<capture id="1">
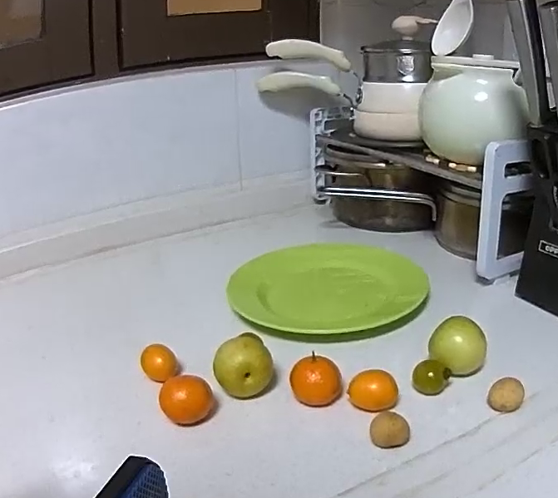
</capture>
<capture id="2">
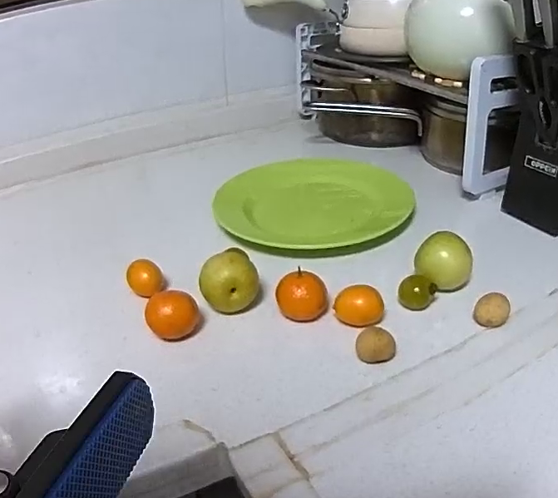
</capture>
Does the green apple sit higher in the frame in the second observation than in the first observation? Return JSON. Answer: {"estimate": "yes"}
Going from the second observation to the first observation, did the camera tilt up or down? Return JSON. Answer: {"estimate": "up"}
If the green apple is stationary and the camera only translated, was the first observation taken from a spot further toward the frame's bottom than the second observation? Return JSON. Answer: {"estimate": "no"}
